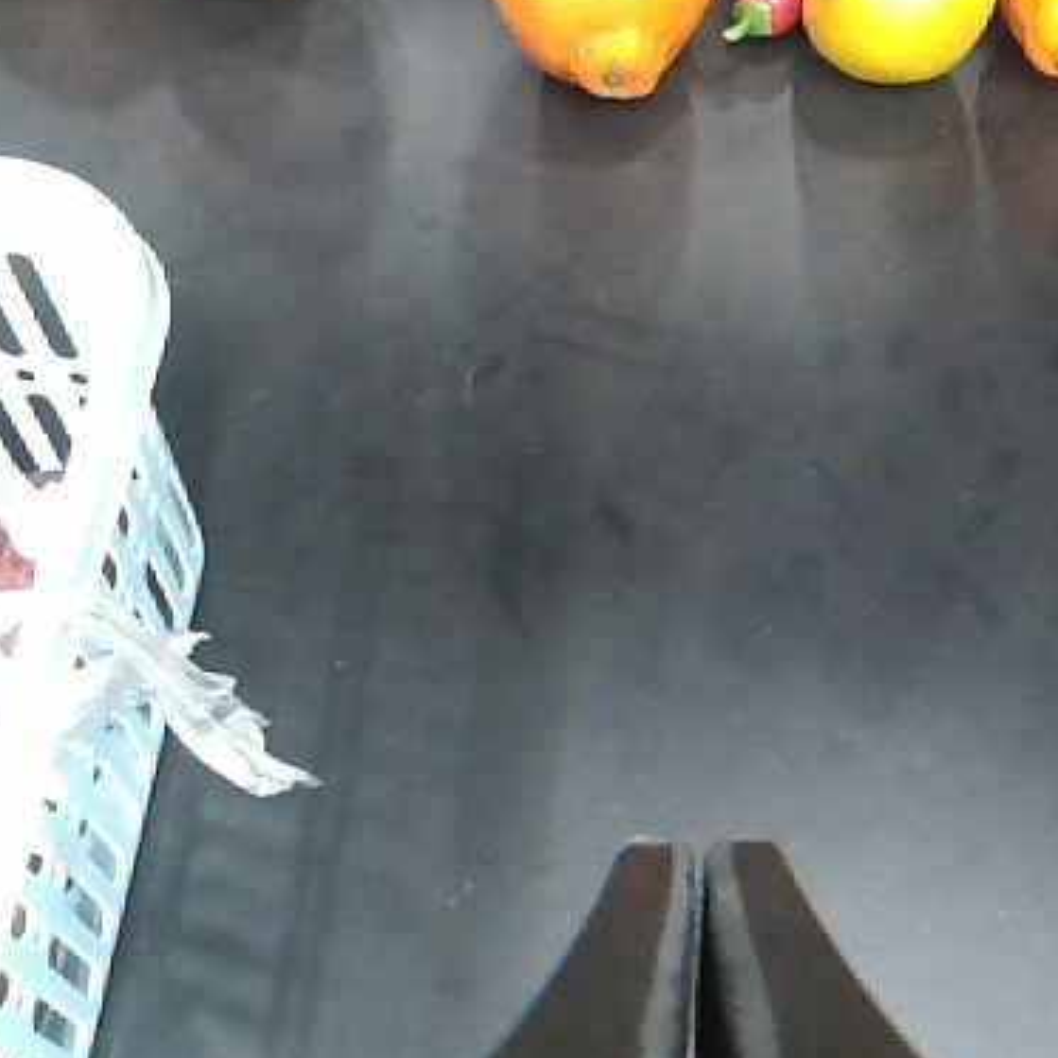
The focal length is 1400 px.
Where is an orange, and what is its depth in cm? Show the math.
Pixel: (605, 26)
Endpoints: (509, 28), (696, 28)
Span in the image = 696 - 509 = 187 px
Physical span ~ 7.8 cm
Depth = focal length * physical span / span in the image = 1400 * 7.8 / 187 = 58.4 cm
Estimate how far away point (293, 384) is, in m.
0.545
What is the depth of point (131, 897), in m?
0.446
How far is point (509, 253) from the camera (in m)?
0.581
